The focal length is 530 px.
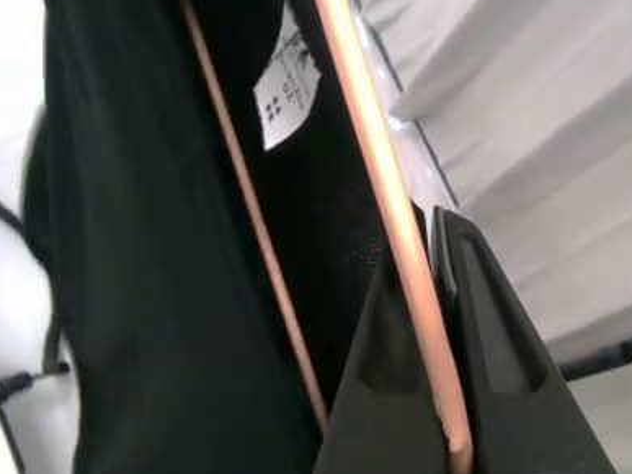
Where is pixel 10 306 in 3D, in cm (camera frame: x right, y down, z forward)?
(-53.4, 12.3, 100.6)

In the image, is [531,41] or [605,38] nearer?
[605,38]

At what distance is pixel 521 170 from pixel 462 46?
39.3 centimetres

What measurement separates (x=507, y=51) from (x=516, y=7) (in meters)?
0.122

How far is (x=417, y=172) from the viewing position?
1.609 meters

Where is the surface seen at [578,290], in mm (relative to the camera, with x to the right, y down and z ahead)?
(710, 143, 1353)

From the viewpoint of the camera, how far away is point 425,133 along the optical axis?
1686mm

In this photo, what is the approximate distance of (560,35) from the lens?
125.3cm

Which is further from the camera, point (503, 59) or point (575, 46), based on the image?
point (503, 59)

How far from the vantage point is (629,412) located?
1222mm

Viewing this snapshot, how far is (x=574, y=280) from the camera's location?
4.484 feet

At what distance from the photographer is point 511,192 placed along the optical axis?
145.6 centimetres

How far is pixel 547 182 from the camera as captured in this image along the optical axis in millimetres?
1380

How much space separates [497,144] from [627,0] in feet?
1.668

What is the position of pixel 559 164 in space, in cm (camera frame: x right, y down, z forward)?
(64.8, -19.5, 134.4)

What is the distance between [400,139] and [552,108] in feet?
1.485

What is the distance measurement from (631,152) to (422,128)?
2.177ft

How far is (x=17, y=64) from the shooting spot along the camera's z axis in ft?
3.980

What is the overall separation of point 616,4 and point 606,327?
2.481ft

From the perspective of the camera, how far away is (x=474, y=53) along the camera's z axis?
1.474m
